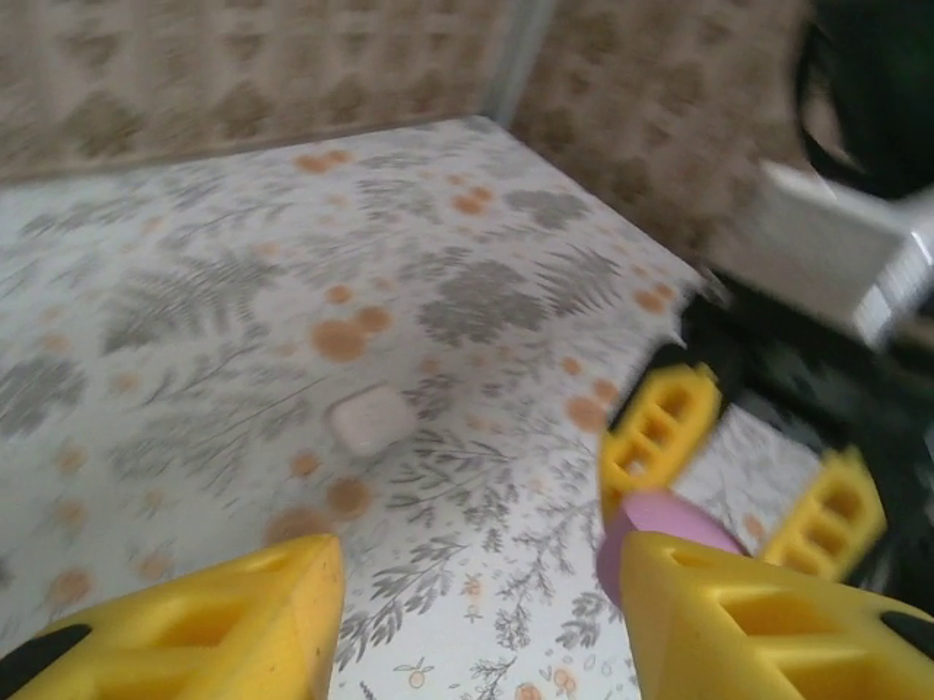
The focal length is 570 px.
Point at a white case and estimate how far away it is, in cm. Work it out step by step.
Pixel: (372, 420)
Opposite edges: (340, 438), (407, 401)
Size in the image = √((407 - 340)² + (438 - 401)²) = 77 px
Physical size ≈ 5.6 cm
Depth = focal length · physical size / size in the image = 570 · 5.6 / 77 = 41.5 cm
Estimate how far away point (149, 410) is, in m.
0.372
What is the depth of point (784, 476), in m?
0.518
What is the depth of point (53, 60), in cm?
46.6
